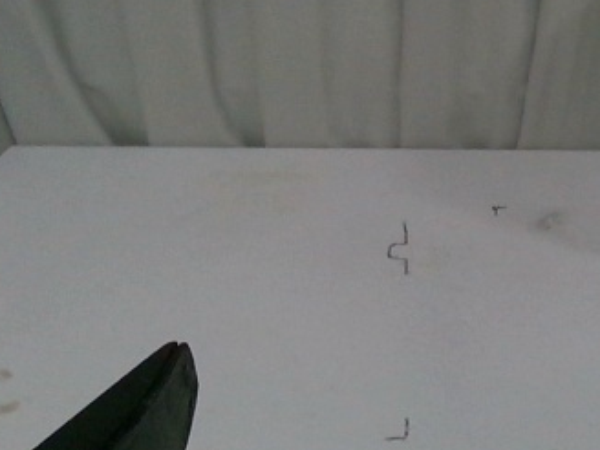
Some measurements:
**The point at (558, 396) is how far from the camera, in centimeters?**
Around 42.6 cm.

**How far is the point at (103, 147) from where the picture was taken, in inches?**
Its depth is about 29.4 in.

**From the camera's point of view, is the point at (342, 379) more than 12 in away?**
Yes

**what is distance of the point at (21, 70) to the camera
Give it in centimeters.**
68.4 cm or so.

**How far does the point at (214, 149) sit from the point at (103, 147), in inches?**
It comes to 4.3 in.

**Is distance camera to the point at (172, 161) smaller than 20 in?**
No

